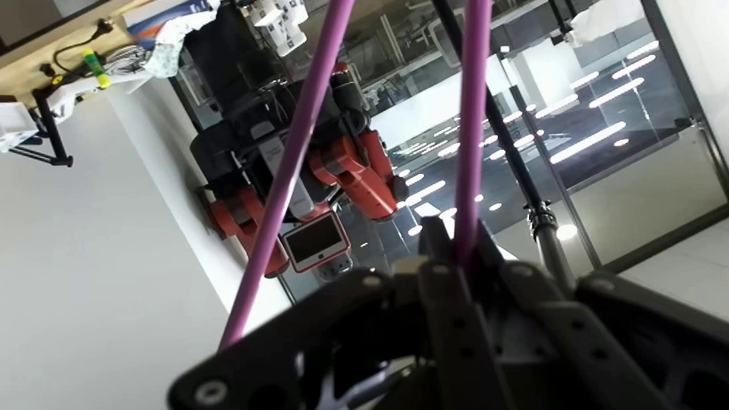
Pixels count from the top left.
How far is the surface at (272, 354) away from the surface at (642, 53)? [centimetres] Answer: About 378.8 centimetres, straight-line.
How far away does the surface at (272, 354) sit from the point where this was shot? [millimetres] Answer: That's 95 millimetres.
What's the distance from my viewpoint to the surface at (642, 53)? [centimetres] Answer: It's roughly 322.9 centimetres from the lens.
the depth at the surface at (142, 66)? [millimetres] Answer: Around 1689 millimetres.
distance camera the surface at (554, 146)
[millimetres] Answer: Roughly 3580 millimetres from the viewpoint.
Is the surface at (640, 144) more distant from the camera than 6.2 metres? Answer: no
